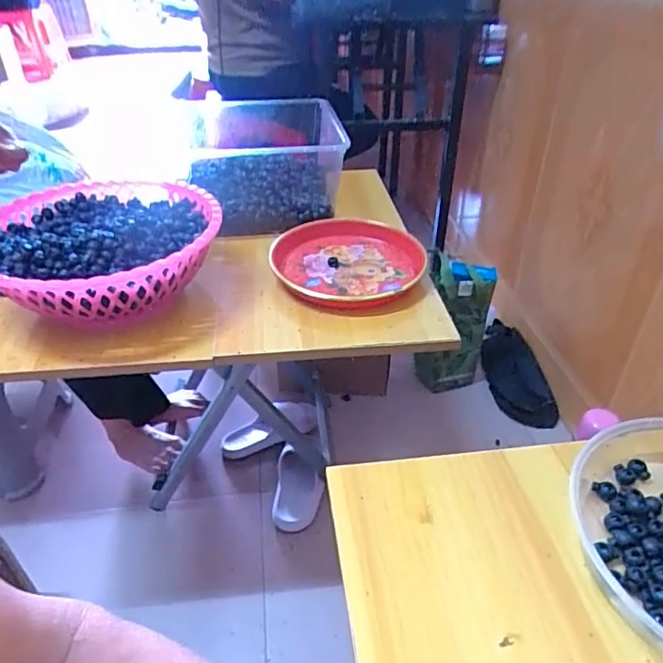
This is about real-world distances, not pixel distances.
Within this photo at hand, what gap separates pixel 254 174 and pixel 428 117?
1029 millimetres

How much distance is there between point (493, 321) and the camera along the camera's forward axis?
4.880ft

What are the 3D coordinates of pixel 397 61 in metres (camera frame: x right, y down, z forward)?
(0.231, -0.938, 1.865)

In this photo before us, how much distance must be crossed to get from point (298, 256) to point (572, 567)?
1.778ft

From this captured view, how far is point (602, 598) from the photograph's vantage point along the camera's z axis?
15.58 inches

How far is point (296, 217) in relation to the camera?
2.866 ft

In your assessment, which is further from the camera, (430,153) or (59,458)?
(430,153)

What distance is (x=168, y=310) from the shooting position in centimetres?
66.9

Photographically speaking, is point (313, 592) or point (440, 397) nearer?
point (313, 592)

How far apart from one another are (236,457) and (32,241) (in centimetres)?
63.4

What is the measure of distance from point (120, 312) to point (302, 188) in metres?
0.438

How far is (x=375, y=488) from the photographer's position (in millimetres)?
469

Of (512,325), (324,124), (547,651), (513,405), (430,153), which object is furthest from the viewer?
(430,153)

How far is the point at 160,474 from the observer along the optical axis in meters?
0.994

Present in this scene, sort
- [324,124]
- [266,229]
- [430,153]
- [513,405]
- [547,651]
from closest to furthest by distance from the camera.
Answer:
[547,651] → [266,229] → [324,124] → [513,405] → [430,153]

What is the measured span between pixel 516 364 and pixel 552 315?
0.569ft

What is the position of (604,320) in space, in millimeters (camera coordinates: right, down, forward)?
(595, -24, 1172)

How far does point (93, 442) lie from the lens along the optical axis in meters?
1.236

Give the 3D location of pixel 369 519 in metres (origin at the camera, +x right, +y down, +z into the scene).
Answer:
(0.032, 0.157, 0.448)

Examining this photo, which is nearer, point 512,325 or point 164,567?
point 164,567

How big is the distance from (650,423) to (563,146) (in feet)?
3.150

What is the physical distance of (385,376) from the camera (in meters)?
1.253

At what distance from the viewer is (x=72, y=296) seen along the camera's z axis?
0.581 meters
